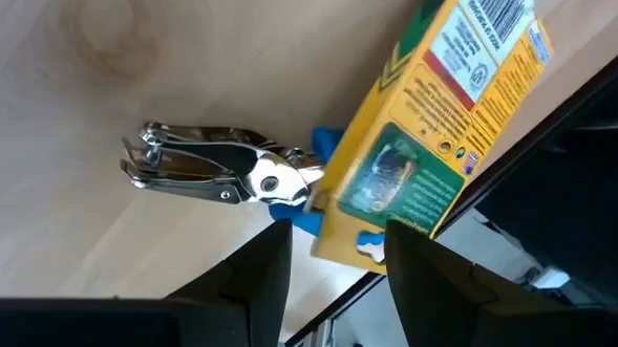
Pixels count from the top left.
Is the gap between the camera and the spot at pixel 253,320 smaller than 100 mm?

yes

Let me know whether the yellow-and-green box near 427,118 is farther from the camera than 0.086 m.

yes

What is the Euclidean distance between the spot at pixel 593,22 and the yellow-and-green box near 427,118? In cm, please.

about 14.2 cm

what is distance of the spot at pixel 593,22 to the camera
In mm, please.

about 190 mm

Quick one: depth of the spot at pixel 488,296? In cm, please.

about 6.1 cm

